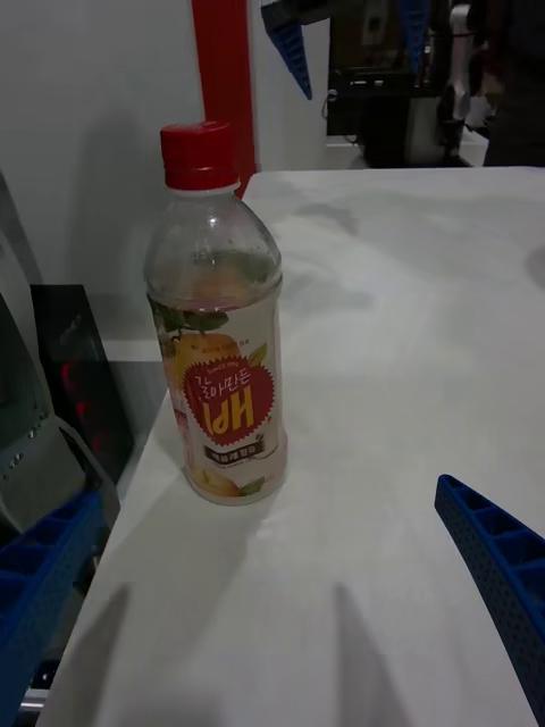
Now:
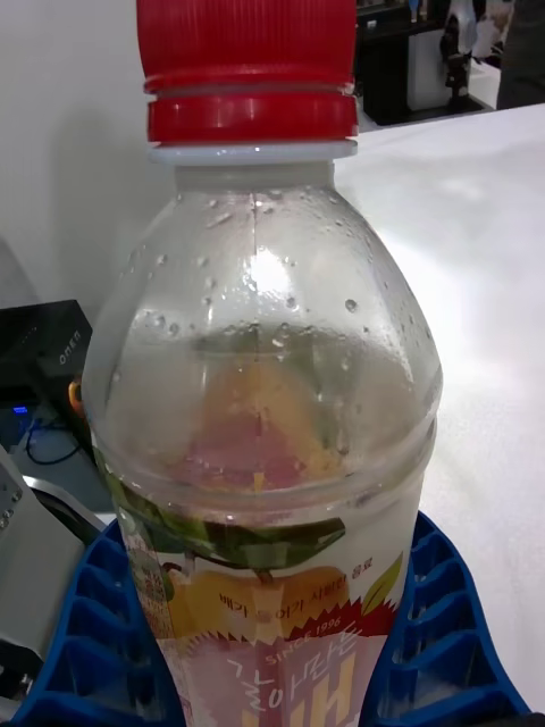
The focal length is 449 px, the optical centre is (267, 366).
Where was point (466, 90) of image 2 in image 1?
[456, 151]
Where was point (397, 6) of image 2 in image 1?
[403, 71]
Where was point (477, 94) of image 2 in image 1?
[466, 157]
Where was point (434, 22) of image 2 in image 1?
[433, 90]
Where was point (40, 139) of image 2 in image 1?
[74, 135]
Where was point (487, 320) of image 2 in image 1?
[453, 315]
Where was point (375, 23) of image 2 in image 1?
[381, 82]
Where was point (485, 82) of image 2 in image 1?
[474, 148]
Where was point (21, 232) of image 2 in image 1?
[39, 217]
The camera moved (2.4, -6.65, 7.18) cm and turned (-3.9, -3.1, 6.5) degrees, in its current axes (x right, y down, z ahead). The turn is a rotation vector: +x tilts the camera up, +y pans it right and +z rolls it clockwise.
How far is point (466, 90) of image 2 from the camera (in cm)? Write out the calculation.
In image 1: (456, 151)
Lens distortion: too large to triangulate
Estimated depth ≈ 206.0 cm
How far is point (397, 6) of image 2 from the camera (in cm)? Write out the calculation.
In image 1: (403, 71)
Lens distortion: too large to triangulate
Estimated depth ≈ 200.0 cm
